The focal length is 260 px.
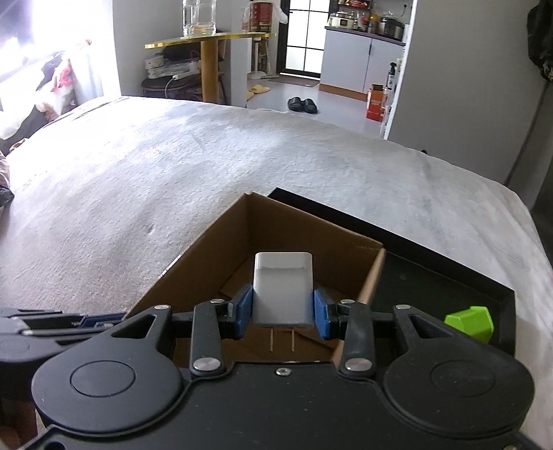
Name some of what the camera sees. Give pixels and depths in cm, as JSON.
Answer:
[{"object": "round gold table", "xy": [211, 38], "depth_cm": 69.6}, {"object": "open box", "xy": [277, 239], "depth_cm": 30.1}, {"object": "green block", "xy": [472, 322], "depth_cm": 22.7}, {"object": "white plug charger", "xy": [283, 291], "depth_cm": 13.0}, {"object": "black tray", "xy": [449, 277], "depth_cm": 32.4}]

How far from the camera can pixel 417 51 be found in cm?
108.7

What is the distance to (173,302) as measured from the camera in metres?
0.214

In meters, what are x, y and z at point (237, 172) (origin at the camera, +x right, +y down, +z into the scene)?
(-0.092, -0.106, 0.495)

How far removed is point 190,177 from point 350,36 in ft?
8.660

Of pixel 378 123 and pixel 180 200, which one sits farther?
pixel 378 123

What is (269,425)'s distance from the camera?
0.125 feet

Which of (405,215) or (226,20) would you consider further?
(226,20)

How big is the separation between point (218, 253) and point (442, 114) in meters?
1.629

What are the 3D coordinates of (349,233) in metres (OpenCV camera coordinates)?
(0.065, 0.007, 0.248)

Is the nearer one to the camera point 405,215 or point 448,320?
point 448,320

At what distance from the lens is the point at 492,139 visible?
46.81 inches

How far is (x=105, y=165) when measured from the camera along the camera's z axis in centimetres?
51.1

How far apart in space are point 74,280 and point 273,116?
26.64 inches

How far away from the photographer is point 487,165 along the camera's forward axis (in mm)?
1316

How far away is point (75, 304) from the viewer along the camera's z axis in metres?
0.262

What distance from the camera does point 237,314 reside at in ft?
0.316

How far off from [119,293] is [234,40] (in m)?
1.847
